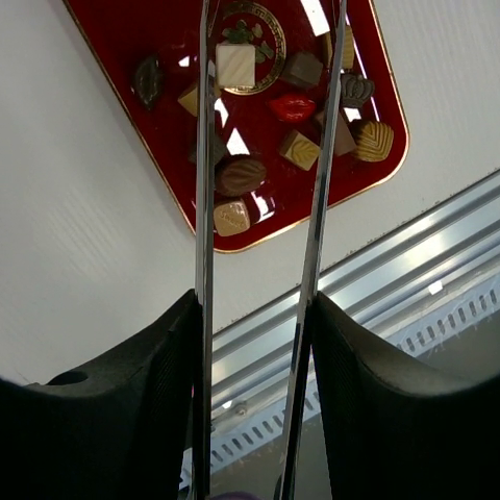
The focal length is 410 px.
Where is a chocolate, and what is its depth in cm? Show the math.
Pixel: (240, 177)
Endpoints: (215, 185), (264, 167)
Span in the image = √((264 - 215)² + (185 - 167)²) = 52 px
Actual span ≈ 3.5 cm
Distance = focal length × actual span / span in the image = 410 × 3.5 / 52 = 27.6 cm
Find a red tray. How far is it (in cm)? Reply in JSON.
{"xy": [124, 31], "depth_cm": 24.6}
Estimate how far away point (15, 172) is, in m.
0.264
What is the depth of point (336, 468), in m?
0.088
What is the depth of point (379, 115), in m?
0.287
